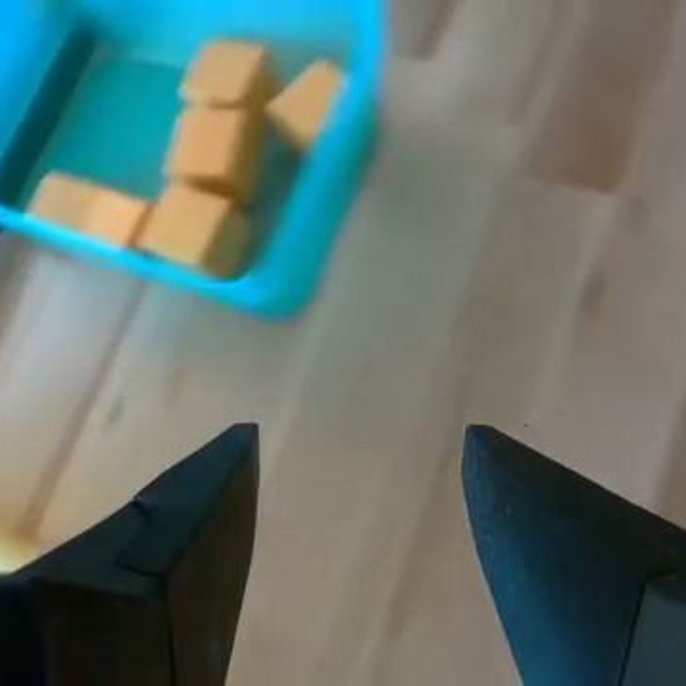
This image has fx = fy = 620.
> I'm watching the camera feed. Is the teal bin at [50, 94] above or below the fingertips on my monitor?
above
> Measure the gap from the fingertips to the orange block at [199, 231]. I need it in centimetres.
16.6
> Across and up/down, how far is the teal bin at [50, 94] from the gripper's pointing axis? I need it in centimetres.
14.7 to the left, 7.1 up
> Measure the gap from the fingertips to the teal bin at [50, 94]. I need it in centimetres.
29.5
